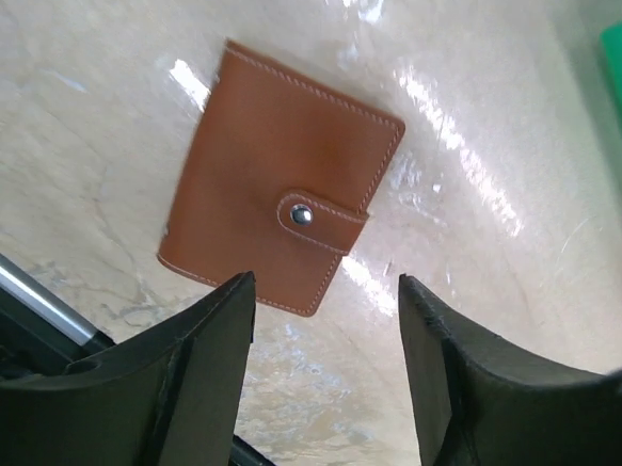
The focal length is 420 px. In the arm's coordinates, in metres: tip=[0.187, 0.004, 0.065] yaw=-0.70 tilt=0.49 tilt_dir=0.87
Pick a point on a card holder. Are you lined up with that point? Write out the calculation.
Card holder: pixel (290, 156)
Spot straight below the gripper: (328, 240)
Offset right in the picture ≈ -0.015 m
Offset up in the picture ≈ 0.037 m
Picture right, in the arm's axes = (cos(yaw), sin(yaw)) = (cos(-0.70), sin(-0.70)) = (0.765, -0.644)
Picture up, in the arm's axes = (-sin(yaw), cos(yaw)) = (0.644, 0.765)
Move = offset right · picture right + offset up · picture up = -0.015 · (0.765, -0.644) + 0.037 · (0.644, 0.765) = (0.012, 0.038) m
Target = tip + move = (0.187, 0.004) + (0.012, 0.038) = (0.199, 0.042) m
Length of the move = √(0.012² + 0.038²) = 0.040 m
Lined up (within 0.02 m)? 0.040 ≥ 0.02, so no
